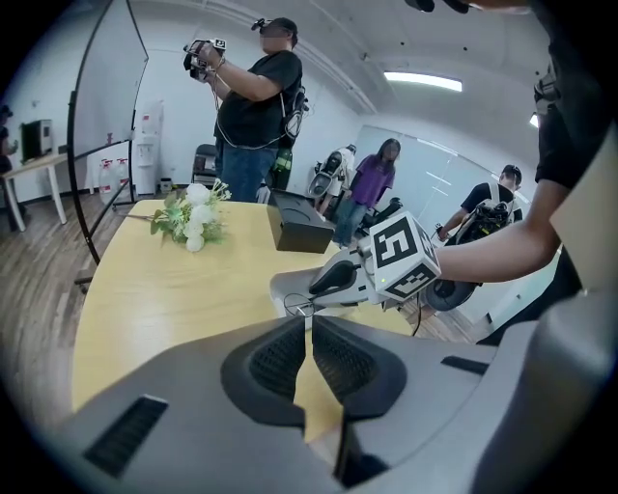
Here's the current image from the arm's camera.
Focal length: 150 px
The black box @ (298, 224) has a depth from the camera of 1 ft.
The 3D distance between point (404, 122) and the black box @ (298, 224) comes to 15 ft.
The distance between the lens and point (425, 192) is 9 ft.
The distance of point (352, 130) from point (234, 294) is about 16 ft.
The camera depth at point (208, 126) is 6 ft.
